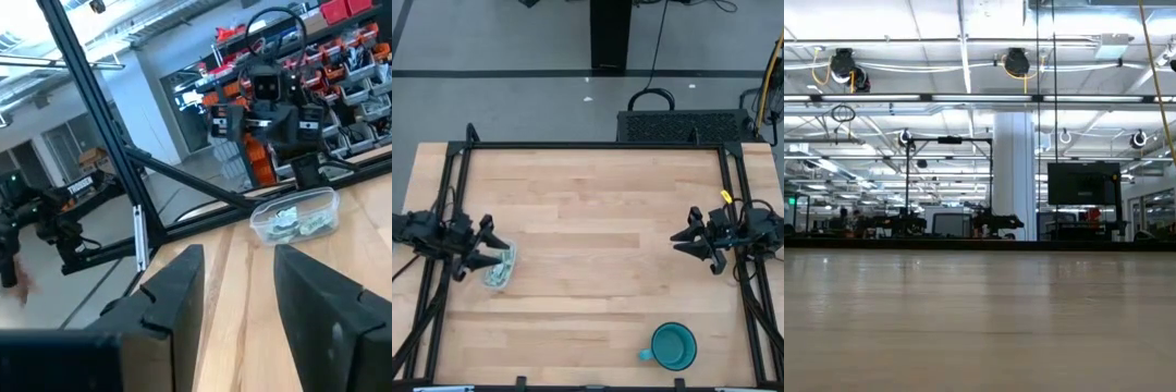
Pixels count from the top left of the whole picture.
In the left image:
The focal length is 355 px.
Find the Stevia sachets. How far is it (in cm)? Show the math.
Position in the image: (291, 222)
Edges: (270, 229), (330, 215)
Size in the image = √((330 - 270)² + (229 - 215)²) = 62 px
Actual size ≈ 9.7 cm
Depth = focal length × actual size / size in the image = 355 × 9.7 / 62 = 55.5 cm
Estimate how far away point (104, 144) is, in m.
0.752
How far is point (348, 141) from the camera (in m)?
2.206
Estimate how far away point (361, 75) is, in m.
2.080
